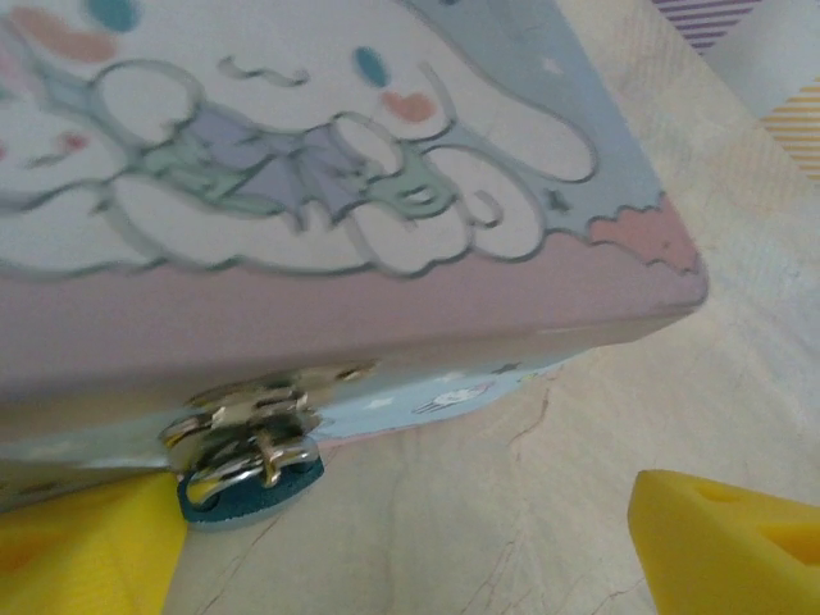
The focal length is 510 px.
Suppose the padlock at pixel <250, 472> and a cup placed at the exact middle of the image trade positions. Which way does the padlock at pixel <250, 472> travel, left or right?
right

Which vertical line of a 3x3 composition grid lies closer to the padlock at pixel <250, 472>: left or right?
left

